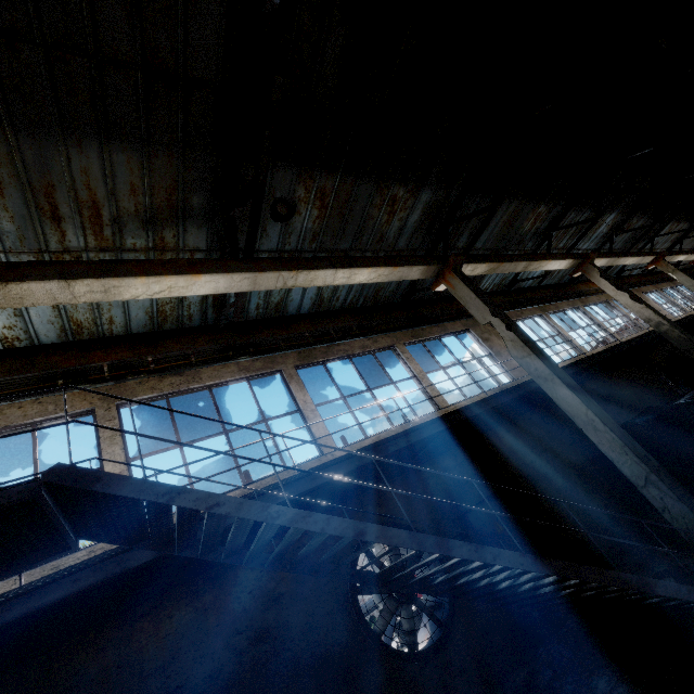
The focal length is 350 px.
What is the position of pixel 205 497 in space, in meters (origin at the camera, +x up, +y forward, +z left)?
(-1.07, 2.46, 1.01)

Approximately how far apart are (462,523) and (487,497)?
932 mm

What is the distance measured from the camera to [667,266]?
2011 centimetres

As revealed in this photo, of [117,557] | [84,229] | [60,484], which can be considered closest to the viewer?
[60,484]

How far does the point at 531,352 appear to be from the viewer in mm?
8172

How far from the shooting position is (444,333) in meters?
13.0

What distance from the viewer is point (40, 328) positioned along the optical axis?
23.7 ft

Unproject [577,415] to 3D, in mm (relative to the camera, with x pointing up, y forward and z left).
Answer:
(-1504, 7578, -5032)

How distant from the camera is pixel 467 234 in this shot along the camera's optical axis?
12406mm

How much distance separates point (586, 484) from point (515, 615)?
513cm

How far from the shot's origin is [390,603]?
643 cm

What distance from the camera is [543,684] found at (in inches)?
206

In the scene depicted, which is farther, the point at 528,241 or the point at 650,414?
the point at 528,241

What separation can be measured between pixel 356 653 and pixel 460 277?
8517mm

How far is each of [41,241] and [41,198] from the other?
805 mm

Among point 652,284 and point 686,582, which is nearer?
point 686,582

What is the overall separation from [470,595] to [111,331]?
8674mm

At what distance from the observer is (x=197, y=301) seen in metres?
8.73

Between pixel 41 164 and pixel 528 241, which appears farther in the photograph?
pixel 528 241

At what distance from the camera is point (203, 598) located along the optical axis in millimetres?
5578

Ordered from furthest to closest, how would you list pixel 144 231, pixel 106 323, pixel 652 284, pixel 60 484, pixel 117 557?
pixel 652 284
pixel 106 323
pixel 144 231
pixel 117 557
pixel 60 484

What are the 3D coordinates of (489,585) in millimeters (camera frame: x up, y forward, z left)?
(-2290, 3338, -1372)

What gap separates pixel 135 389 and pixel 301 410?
3714 mm
